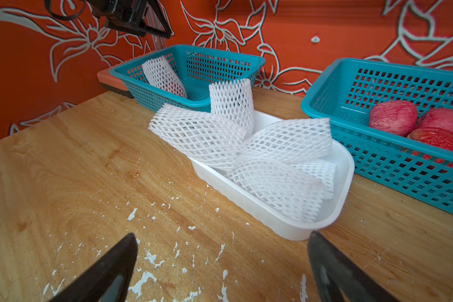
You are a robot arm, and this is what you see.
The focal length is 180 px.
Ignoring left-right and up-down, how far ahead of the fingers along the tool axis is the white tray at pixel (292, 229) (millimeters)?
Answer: Approximately 76 millimeters.
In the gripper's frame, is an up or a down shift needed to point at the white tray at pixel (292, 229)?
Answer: Down.
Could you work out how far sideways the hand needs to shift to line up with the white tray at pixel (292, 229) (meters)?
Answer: Right by 0.078 meters.
